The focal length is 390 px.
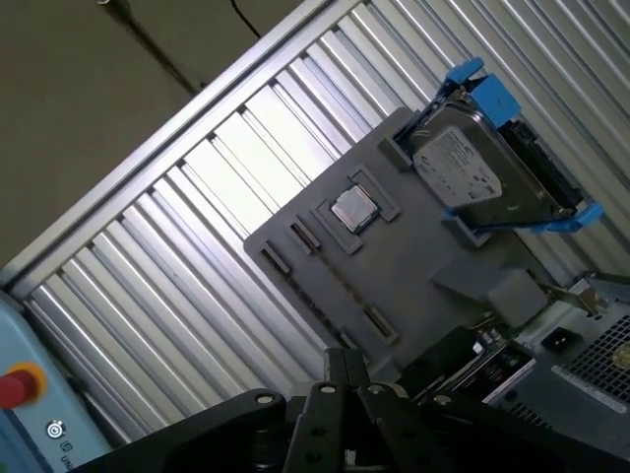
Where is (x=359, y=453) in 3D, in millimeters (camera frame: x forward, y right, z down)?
(107, 12, 59)

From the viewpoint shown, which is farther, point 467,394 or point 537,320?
point 537,320

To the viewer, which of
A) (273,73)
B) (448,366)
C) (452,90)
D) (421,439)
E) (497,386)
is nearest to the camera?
(421,439)

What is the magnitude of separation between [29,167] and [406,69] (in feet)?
3.425

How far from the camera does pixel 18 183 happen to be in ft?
3.291

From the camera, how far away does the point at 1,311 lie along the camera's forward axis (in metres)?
0.342

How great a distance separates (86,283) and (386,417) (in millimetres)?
374

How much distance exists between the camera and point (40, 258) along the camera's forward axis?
38.2 cm

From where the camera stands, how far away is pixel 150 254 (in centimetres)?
37.9

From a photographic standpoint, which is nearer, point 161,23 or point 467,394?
point 467,394

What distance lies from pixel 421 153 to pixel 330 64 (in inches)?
5.19

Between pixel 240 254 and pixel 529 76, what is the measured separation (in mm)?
330

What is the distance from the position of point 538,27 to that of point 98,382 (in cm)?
55.4

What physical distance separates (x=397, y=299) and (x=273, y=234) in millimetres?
133

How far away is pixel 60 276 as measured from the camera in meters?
0.381

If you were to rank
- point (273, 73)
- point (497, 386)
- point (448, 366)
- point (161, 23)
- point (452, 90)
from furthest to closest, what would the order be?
point (161, 23)
point (273, 73)
point (497, 386)
point (448, 366)
point (452, 90)

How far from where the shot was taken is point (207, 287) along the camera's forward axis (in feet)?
1.244

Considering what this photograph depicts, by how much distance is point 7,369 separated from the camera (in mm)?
342

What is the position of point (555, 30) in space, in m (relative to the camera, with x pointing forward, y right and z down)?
(0.374, 0.233, -0.204)

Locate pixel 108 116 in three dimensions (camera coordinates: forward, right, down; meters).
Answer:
(0.998, -0.535, -0.320)

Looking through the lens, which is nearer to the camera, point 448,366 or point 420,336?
point 448,366

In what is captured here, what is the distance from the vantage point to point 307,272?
1.215 ft

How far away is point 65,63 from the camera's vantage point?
38.88 inches
